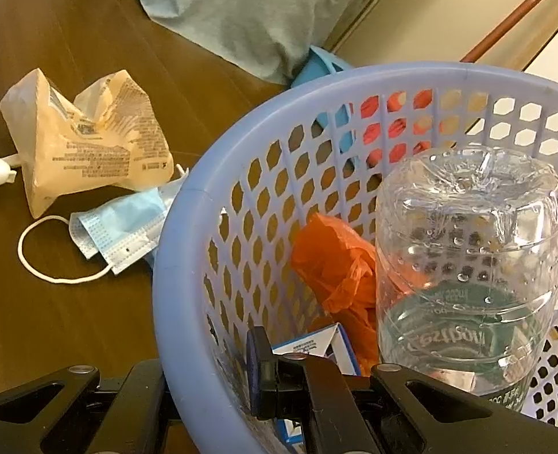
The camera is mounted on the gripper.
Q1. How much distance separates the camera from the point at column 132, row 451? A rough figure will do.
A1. Roughly 6 cm.

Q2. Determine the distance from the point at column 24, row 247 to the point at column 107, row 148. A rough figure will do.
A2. Roughly 8 cm.

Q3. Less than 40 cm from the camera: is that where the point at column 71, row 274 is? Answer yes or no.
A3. Yes.

